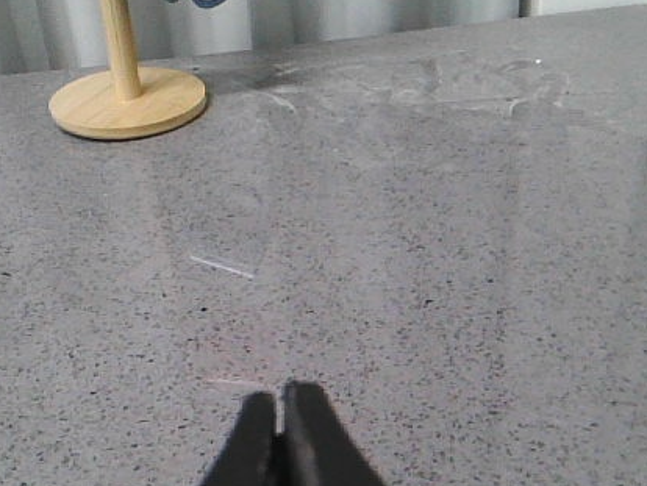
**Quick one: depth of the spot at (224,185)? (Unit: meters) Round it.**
0.51 meters

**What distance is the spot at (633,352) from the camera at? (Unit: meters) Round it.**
0.35 meters

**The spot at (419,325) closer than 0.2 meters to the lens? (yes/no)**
no

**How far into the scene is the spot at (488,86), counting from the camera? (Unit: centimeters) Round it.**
63 centimeters

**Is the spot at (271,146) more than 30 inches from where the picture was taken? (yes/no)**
no

